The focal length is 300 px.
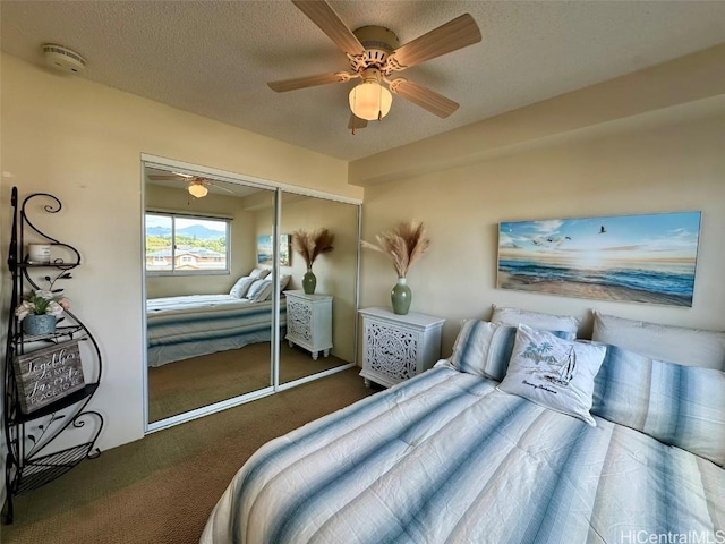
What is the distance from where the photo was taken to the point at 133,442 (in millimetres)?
2211

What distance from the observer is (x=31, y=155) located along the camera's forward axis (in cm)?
178

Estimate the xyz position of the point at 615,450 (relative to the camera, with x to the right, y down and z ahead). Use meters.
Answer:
(1.11, 0.78, 1.33)

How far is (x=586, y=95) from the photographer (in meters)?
1.88

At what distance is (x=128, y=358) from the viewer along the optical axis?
217cm

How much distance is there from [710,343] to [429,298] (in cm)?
189

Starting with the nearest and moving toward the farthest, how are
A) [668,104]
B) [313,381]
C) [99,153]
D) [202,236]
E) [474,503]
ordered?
1. [474,503]
2. [668,104]
3. [99,153]
4. [202,236]
5. [313,381]

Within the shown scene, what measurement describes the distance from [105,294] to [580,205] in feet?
11.1

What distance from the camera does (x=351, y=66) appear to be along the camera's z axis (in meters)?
1.48

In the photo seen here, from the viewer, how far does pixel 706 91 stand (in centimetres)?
153

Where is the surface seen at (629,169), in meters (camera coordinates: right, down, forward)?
(1.75, -0.67, 1.97)

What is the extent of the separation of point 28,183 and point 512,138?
3133mm

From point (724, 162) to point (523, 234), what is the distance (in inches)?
42.3

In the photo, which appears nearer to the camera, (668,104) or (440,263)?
(668,104)

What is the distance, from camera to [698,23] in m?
1.35

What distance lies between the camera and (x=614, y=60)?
162 centimetres

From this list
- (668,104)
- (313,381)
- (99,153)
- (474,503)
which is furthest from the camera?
(313,381)

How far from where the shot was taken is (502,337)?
2.11 m

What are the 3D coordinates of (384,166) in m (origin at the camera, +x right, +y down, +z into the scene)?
(0.23, -1.09, 3.10)

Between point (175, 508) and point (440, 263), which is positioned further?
point (440, 263)

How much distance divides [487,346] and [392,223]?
1756 mm

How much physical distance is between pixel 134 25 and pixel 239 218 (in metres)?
1.67

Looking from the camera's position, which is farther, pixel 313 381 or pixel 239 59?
pixel 313 381
